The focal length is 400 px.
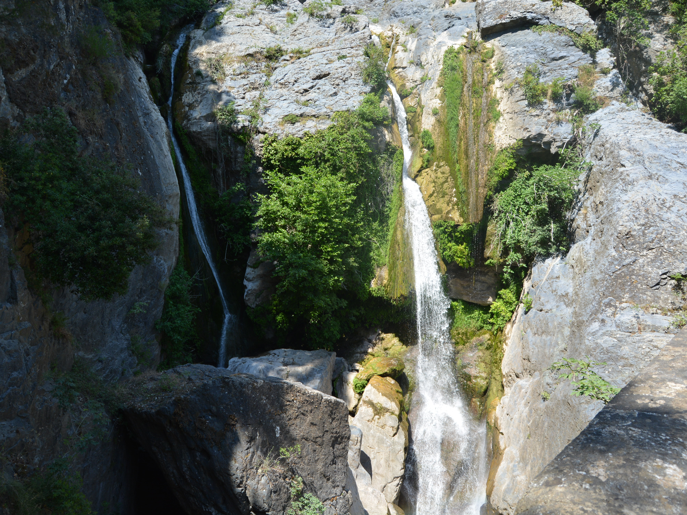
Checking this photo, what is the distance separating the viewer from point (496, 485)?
9146 mm

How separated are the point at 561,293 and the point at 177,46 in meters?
14.4

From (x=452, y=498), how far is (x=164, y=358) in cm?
774

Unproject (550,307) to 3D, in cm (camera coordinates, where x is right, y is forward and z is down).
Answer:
(483, 956, 116)

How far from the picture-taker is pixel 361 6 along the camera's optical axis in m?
18.3

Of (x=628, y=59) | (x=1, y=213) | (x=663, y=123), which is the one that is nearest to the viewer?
(x=1, y=213)

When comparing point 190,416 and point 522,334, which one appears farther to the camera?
point 522,334

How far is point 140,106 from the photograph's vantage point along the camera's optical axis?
31.5 feet

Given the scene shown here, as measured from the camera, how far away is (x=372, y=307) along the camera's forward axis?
12.6m

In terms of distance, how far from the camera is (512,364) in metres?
10.6

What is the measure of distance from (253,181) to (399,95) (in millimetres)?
6524

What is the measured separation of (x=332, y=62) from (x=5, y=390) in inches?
500

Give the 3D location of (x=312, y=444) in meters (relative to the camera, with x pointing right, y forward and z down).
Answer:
(-0.52, 6.66, 3.09)

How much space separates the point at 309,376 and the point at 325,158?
6244 millimetres

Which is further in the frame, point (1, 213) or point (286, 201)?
point (286, 201)

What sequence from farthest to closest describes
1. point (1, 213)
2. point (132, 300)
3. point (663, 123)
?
point (663, 123) > point (132, 300) > point (1, 213)

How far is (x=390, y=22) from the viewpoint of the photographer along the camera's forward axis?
17.0 meters

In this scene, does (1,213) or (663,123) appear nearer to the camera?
(1,213)

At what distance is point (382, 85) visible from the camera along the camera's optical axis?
1369cm

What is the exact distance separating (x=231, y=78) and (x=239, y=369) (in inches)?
369

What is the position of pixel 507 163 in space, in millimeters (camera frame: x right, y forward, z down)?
(4650, 11601, -2674)

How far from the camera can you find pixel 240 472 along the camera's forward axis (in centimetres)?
583

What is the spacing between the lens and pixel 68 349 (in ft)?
21.0
